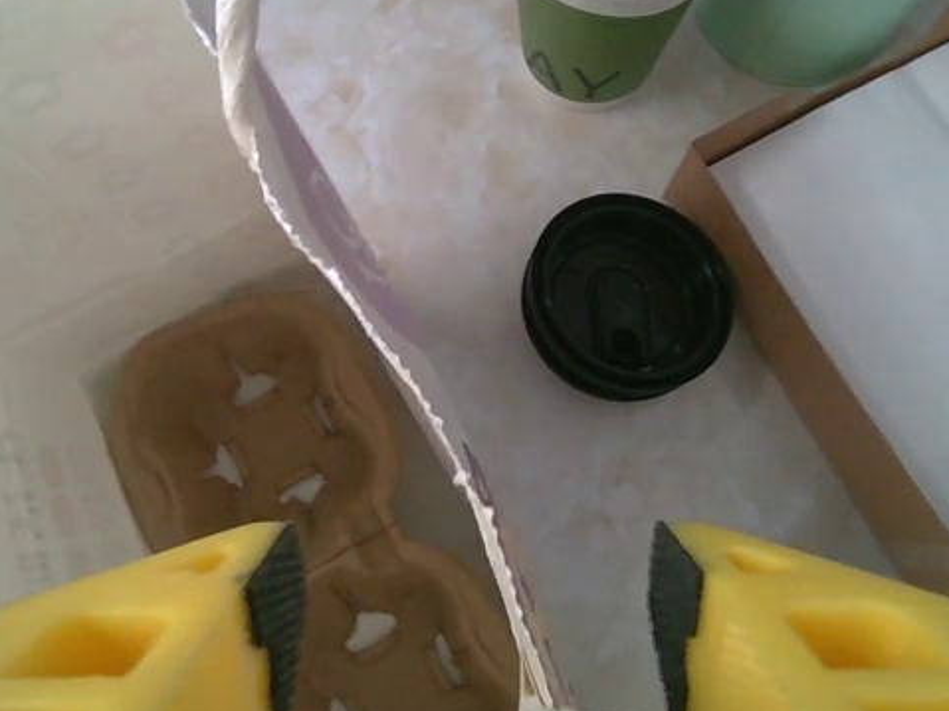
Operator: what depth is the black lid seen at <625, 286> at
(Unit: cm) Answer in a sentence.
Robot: The camera sees the black lid seen at <625, 286> at a depth of 34.5cm.
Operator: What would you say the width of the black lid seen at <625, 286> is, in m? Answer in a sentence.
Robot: The width of the black lid seen at <625, 286> is 0.088m.
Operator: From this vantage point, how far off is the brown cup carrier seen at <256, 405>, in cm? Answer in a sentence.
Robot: Relative to the camera, the brown cup carrier seen at <256, 405> sits at a depth of 33.8cm.
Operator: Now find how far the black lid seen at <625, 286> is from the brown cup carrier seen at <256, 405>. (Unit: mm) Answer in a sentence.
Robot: The brown cup carrier seen at <256, 405> and the black lid seen at <625, 286> are 169mm apart.
